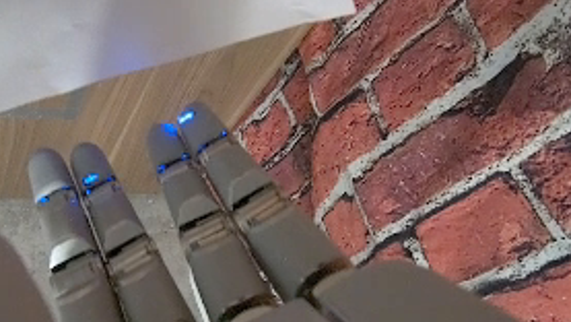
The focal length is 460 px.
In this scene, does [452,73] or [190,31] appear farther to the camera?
[452,73]

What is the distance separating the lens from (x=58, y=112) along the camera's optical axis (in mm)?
550

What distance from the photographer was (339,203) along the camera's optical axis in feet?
1.75

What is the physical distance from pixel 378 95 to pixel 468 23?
3.59 inches

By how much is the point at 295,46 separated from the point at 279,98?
0.07 meters

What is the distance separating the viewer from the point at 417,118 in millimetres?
461

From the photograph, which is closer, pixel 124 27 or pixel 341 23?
pixel 124 27

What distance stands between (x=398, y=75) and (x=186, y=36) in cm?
34.3

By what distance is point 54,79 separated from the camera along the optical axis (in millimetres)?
160

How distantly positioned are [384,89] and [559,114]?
0.15 metres

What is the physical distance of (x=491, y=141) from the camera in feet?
1.35

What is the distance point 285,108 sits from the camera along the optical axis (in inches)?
25.04

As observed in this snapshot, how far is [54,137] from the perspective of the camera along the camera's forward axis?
1.918ft

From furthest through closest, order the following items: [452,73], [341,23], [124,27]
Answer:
1. [341,23]
2. [452,73]
3. [124,27]

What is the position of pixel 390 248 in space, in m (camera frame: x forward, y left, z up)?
(0.464, -0.094, -0.078)

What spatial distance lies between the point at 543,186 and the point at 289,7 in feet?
0.95

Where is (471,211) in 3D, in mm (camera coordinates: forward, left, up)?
(422, -145, -41)

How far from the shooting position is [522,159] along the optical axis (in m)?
0.40

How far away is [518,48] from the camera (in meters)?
0.41

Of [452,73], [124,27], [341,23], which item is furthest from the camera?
[341,23]

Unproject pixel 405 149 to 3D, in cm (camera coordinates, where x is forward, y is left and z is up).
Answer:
(46.7, -10.4, 0.7)

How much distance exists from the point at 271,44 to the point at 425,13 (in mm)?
180
